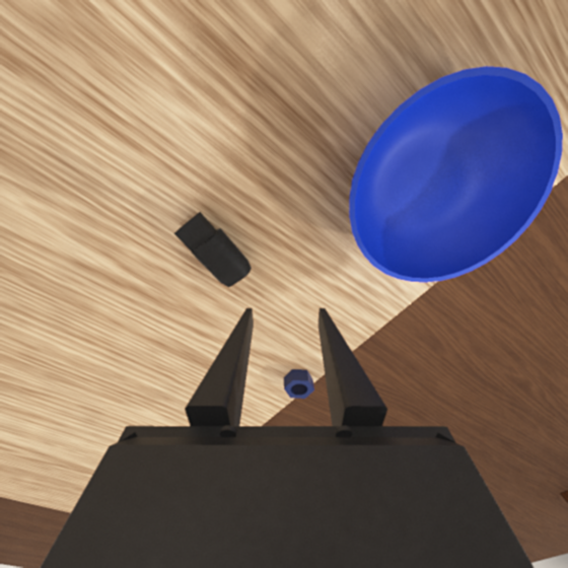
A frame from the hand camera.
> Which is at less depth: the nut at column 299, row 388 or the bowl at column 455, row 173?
the bowl
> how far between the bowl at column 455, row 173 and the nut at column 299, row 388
approximately 8.6 in
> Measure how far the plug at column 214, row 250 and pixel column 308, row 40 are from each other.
approximately 4.8 in
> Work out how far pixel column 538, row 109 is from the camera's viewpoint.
approximately 4.8 in
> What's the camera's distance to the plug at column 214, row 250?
approximately 6.6 in
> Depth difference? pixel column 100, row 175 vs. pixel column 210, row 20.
approximately 1.4 in
